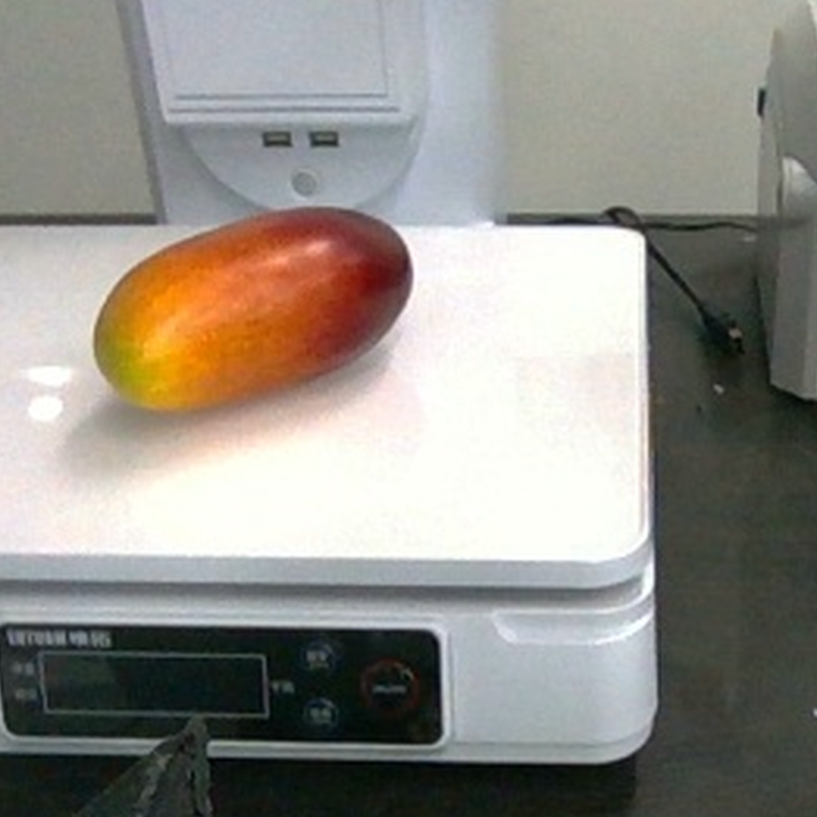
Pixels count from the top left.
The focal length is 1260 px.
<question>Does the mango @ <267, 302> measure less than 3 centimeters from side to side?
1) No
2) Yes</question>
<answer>1)</answer>
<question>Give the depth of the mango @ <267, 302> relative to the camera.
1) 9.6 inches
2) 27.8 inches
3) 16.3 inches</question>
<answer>3)</answer>
